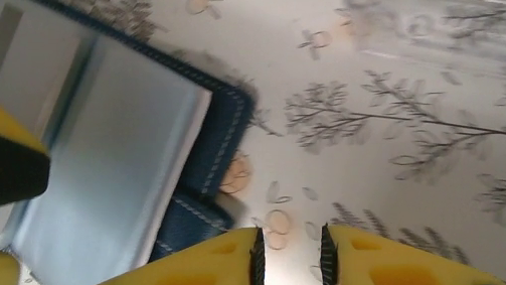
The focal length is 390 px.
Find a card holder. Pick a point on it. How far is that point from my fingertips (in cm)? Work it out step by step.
Where the fingertips would meet: pixel (293, 244), depth ≈ 9.3 cm
Card holder: pixel (101, 95), depth ≈ 14.6 cm
Ahead = object depth − fingertip depth = 14.6 − 9.3 = 5.3 cm
Right of the fingertips ≈ -7.1 cm
Down from the fingertips ≈ -3.5 cm
Total distance = √(ahead² + right² + down²) = √(5.3² + (-7.1)² + (-3.5)²) = 9.5 cm
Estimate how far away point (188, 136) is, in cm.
13.4
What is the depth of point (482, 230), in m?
0.116
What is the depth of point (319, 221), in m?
0.130
